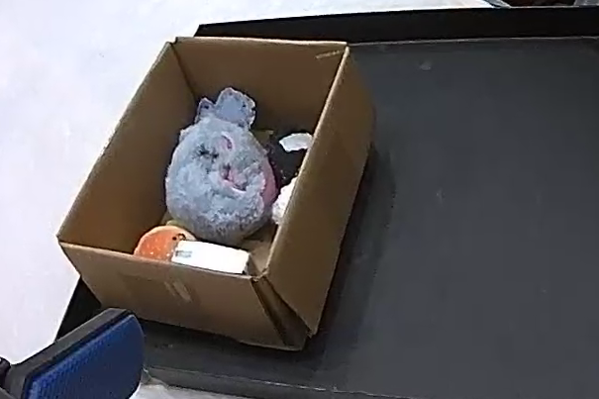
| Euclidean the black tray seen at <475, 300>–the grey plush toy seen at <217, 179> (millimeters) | 195 |
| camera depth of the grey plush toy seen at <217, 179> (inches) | 19.9 |
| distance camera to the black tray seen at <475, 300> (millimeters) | 479 |
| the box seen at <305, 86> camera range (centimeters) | 56.2 |
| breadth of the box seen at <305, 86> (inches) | 7.0 |
